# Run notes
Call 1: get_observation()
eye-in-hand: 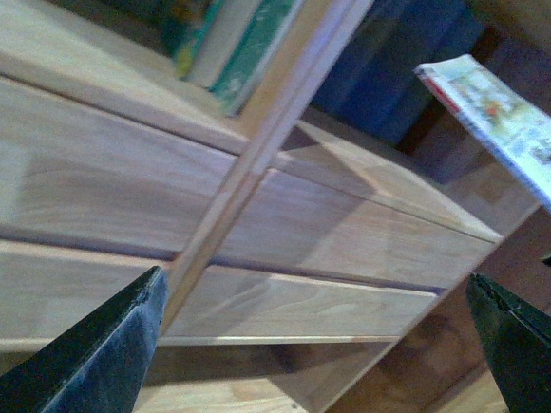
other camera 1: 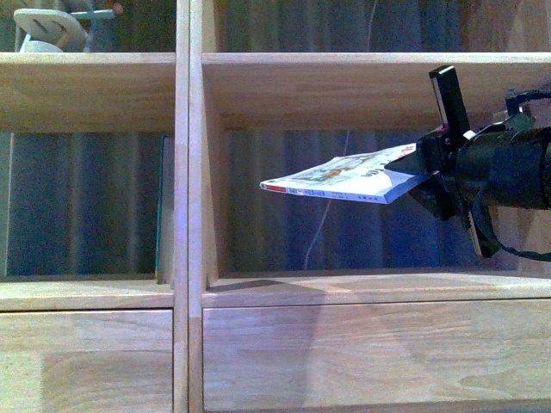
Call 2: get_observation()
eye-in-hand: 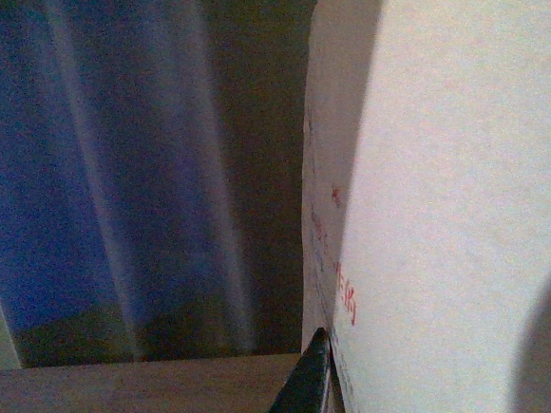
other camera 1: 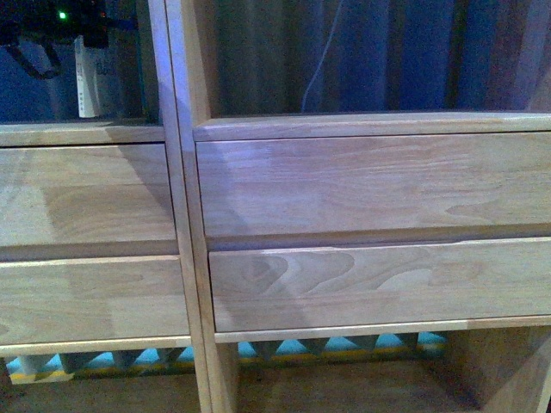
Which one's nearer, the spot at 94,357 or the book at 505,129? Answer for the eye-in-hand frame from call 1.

the spot at 94,357

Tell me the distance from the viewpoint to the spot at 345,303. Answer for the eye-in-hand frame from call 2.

around 9.0 cm

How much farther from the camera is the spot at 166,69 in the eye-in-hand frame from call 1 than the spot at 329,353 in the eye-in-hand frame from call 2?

30.7 cm

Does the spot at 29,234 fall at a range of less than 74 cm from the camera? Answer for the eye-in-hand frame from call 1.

yes

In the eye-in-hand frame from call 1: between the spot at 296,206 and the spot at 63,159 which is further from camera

the spot at 296,206

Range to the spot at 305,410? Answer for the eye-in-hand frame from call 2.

around 7.3 cm

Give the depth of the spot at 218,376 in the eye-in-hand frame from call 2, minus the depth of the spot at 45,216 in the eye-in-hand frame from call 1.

-26.1 cm

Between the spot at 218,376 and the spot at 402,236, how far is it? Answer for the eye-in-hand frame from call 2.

around 3.9 cm

